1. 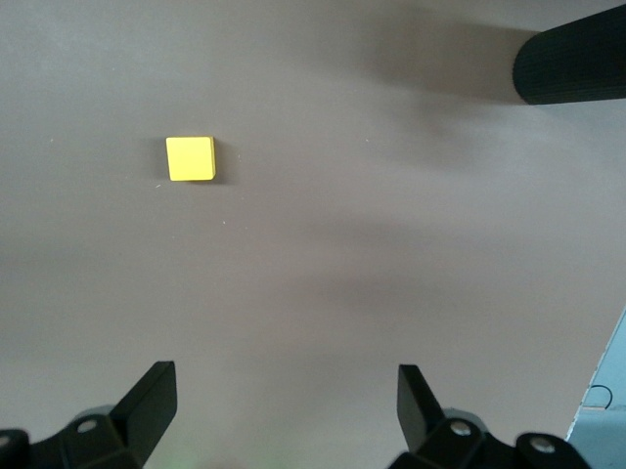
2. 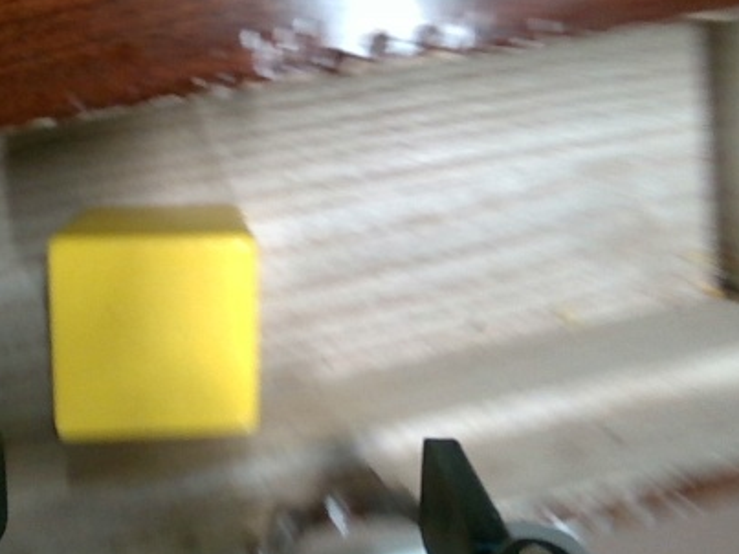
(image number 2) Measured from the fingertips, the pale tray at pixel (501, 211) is twelve centimetres away.
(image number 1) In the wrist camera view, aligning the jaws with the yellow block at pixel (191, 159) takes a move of thirteen centimetres to the left and twelve centimetres up.
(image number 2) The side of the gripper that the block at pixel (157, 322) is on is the left.
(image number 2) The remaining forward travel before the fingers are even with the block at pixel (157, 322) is one centimetre.
